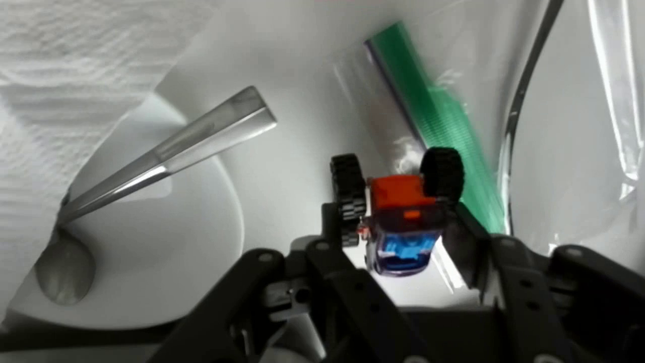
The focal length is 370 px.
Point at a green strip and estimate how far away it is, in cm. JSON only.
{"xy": [448, 136], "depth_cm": 17.5}
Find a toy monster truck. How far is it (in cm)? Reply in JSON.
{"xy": [398, 217], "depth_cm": 14.4}
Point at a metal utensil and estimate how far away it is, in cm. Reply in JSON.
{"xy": [201, 140], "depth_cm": 16.3}
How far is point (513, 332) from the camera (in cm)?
7.7
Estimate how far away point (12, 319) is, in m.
0.227
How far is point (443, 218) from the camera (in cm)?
14.5
